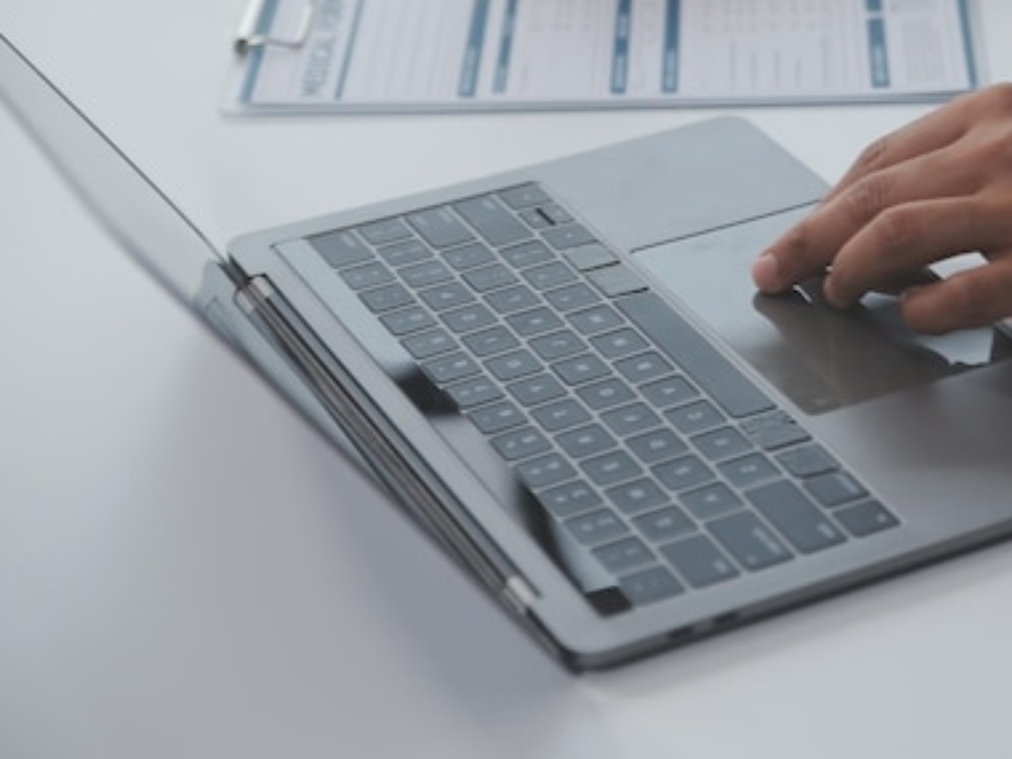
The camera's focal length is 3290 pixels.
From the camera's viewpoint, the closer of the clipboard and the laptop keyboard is the laptop keyboard.
